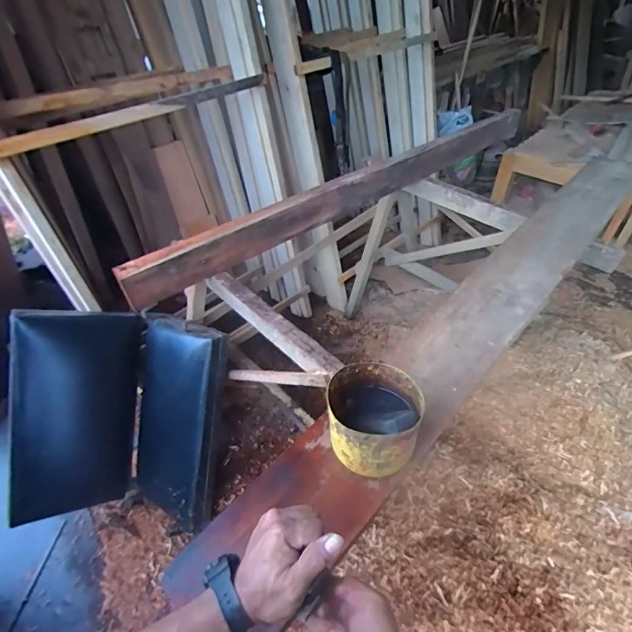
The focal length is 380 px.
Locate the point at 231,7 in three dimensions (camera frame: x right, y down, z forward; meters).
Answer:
(-0.306, -1.111, 1.371)

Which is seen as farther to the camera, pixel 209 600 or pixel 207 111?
pixel 207 111

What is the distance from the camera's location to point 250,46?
4.697ft

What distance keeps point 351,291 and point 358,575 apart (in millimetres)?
1391

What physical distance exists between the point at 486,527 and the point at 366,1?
2.574 metres

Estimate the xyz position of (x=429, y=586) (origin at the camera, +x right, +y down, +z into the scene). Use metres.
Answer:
(0.355, 0.846, 1.188)

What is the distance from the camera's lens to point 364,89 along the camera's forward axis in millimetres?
2311

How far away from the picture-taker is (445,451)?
55.96 inches

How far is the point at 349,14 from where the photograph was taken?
84.98 inches

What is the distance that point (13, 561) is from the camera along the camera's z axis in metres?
1.519

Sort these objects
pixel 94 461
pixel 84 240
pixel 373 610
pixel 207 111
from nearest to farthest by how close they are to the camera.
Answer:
1. pixel 373 610
2. pixel 94 461
3. pixel 207 111
4. pixel 84 240

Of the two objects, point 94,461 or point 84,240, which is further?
point 84,240

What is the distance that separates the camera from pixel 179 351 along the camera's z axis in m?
1.389

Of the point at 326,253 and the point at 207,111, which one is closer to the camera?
the point at 207,111

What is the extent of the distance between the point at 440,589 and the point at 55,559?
56.65 inches

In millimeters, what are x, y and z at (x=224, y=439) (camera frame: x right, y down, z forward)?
(-421, 569, 1746)

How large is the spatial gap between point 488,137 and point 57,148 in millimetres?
2004

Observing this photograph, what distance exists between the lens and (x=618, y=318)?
6.833ft

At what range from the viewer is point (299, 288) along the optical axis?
209.7cm

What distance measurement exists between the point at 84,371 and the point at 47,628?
922 mm

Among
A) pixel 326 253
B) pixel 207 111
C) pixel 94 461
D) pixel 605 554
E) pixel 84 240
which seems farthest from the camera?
pixel 84 240

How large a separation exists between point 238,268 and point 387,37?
4.977 ft

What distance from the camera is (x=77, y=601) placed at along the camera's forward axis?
138.9 centimetres
